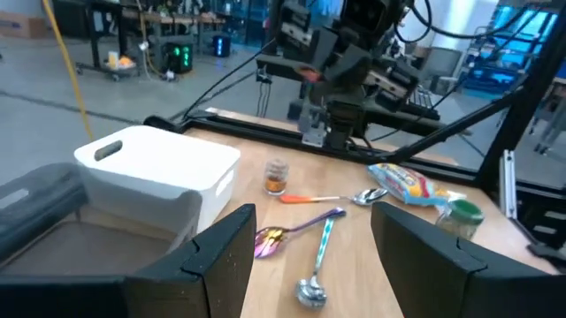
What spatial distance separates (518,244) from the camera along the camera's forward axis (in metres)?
0.492

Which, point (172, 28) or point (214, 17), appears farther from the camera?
point (214, 17)

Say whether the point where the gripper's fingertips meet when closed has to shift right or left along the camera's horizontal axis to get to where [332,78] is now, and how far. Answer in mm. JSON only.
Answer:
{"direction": "right", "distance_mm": 40}

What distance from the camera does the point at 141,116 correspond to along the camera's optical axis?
2.844 m

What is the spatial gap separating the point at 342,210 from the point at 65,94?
11.716 ft

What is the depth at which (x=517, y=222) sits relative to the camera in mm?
560

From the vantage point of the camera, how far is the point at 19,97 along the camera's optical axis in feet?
9.258

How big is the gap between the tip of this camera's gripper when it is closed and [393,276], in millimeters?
36

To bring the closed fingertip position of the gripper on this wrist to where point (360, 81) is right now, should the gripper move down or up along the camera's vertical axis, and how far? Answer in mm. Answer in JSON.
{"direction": "up", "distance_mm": 111}

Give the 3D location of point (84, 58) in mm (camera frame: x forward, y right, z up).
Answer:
(4078, -2890, 1486)

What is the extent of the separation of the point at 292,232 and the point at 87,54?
515.2 cm

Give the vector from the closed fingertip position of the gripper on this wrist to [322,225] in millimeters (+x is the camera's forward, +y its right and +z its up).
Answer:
(340, 48, -81)

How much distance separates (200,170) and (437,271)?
44.8cm

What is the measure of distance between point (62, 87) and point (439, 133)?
3902 mm

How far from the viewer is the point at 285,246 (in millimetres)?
397

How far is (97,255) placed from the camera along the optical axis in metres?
0.330

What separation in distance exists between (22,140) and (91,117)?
614 mm

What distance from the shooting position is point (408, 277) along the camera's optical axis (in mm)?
81

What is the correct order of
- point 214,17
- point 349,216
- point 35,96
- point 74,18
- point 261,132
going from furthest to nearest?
point 214,17
point 74,18
point 35,96
point 261,132
point 349,216

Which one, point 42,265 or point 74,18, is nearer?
point 42,265

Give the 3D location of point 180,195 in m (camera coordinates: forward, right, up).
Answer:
(0.343, -0.125, -0.041)

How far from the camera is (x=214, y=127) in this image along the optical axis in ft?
2.324

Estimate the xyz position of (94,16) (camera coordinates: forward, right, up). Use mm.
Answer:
(3467, -2339, 1784)

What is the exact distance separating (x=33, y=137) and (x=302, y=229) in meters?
2.683

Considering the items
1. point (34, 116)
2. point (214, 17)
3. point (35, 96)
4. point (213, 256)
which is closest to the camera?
point (213, 256)

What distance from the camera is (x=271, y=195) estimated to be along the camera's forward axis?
504 mm
